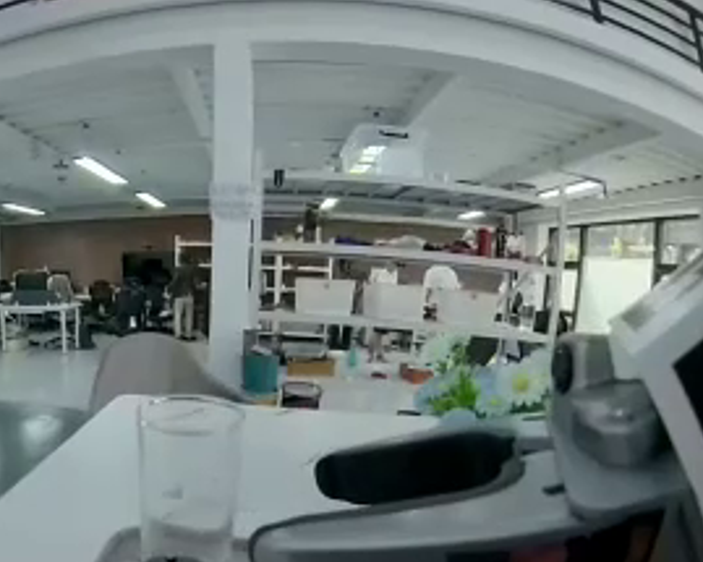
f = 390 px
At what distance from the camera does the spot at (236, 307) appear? Around 223.6 centimetres
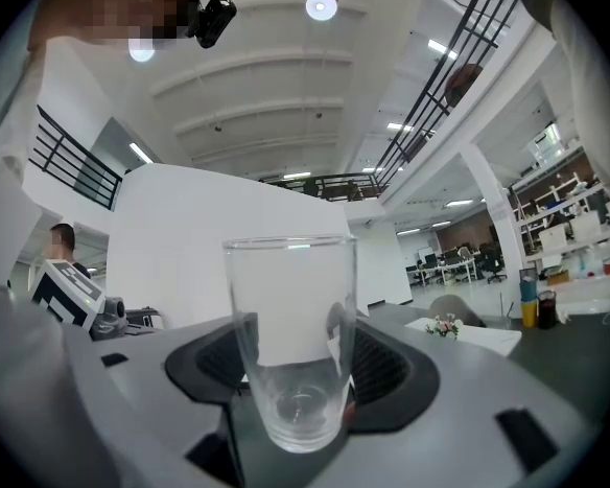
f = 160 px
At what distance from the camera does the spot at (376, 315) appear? Around 362.9 centimetres
